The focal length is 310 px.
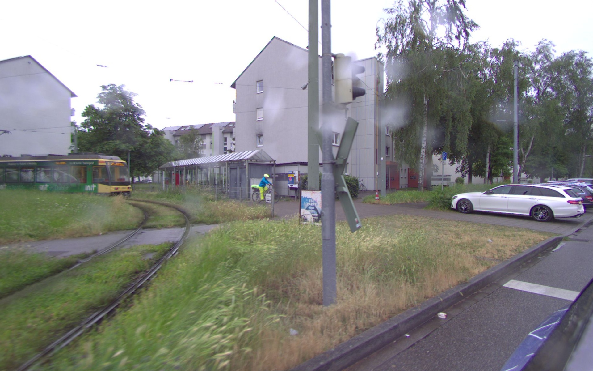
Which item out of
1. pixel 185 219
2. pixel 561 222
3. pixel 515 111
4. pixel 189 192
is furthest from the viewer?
pixel 515 111

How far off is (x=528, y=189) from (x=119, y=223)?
1575 cm

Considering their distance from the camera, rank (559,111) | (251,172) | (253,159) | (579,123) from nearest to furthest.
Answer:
(251,172)
(253,159)
(559,111)
(579,123)

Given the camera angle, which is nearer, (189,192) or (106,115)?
(189,192)

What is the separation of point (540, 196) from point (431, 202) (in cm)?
460

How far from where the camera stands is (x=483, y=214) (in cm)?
1362

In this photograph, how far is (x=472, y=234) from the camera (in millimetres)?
8513

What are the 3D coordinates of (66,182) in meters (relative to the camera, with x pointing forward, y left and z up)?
(22.92, 16.87, -0.03)

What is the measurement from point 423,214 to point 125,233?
36.8ft

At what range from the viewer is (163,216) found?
1165 cm

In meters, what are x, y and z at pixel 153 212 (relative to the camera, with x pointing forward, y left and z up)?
(13.02, 5.88, -1.26)

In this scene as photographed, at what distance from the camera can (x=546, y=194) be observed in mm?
12459

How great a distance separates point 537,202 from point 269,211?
11000 mm

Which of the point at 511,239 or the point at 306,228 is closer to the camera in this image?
the point at 306,228

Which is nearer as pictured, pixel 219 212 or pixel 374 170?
pixel 219 212

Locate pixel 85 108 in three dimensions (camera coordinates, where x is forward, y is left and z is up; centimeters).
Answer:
(3559, 2407, 824)

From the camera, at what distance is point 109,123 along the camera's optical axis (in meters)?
35.2

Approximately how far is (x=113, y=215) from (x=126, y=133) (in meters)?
30.9

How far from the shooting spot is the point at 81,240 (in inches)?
290

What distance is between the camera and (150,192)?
22.5 meters

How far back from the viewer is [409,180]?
47.5 m

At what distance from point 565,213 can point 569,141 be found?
3711 centimetres

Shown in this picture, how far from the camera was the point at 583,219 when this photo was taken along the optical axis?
12.9 m
